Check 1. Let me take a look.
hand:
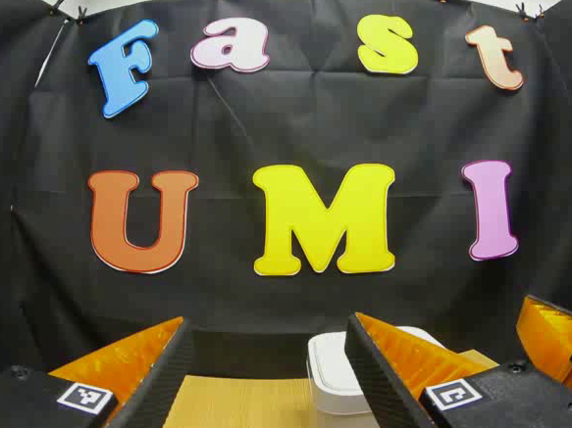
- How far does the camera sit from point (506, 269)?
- Point (506, 269) has a depth from the camera of 68.6 cm.
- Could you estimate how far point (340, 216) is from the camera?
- The distance between the lens and point (340, 216) is 72.1 cm.
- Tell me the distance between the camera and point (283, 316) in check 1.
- From where the picture was taken, point (283, 316) in check 1 is about 70.2 cm away.
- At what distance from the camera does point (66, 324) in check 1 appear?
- From where the picture was taken, point (66, 324) in check 1 is about 64.8 cm away.
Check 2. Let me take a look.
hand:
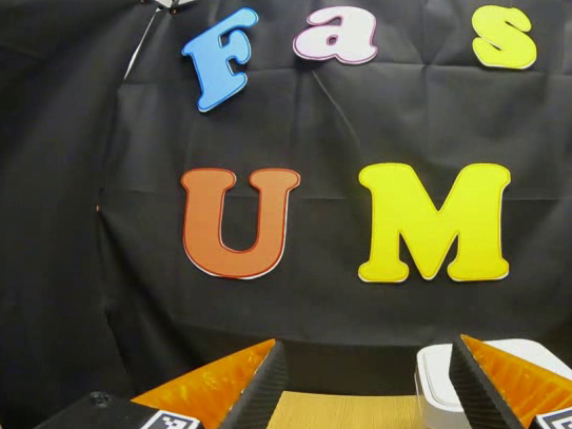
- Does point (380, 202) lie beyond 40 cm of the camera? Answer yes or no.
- Yes.
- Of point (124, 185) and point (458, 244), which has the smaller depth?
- The nearer to the camera, of point (124, 185) and point (458, 244), is point (458, 244).
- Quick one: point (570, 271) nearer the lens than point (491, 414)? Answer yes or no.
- No.
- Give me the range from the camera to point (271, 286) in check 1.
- From where the picture was taken, point (271, 286) in check 1 is about 70.4 cm away.
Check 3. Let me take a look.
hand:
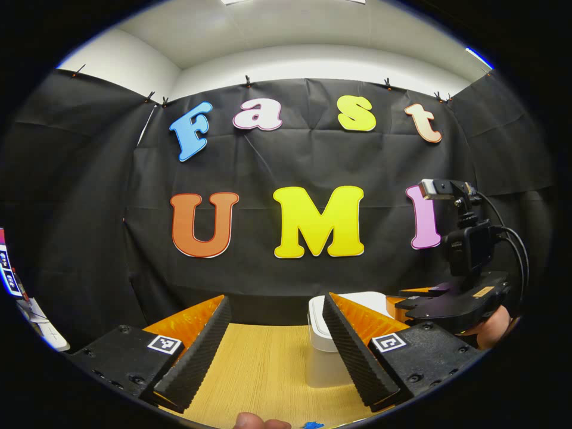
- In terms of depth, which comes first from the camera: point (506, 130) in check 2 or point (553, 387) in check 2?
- For point (506, 130) in check 2 versus point (553, 387) in check 2, closer to the camera is point (553, 387) in check 2.
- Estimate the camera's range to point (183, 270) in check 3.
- From where the picture was taken, point (183, 270) in check 3 is about 64.1 cm away.
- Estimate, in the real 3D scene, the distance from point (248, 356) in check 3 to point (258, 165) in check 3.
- The 3D distance between point (248, 356) in check 3 and point (258, 165) in check 3 comes to 75.8 cm.
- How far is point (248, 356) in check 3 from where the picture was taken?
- The range from the camera to point (248, 356) in check 3 is 41.5 cm.
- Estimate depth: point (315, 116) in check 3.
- The depth of point (315, 116) in check 3 is 72.1 cm.
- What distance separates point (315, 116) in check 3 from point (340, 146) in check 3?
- The distance separating point (315, 116) in check 3 and point (340, 146) in check 3 is roughly 19.5 cm.
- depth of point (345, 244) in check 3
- The picture puts point (345, 244) in check 3 at a depth of 67.0 cm.
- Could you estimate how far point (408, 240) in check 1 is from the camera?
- The camera's distance to point (408, 240) in check 1 comes out to 72.7 cm.
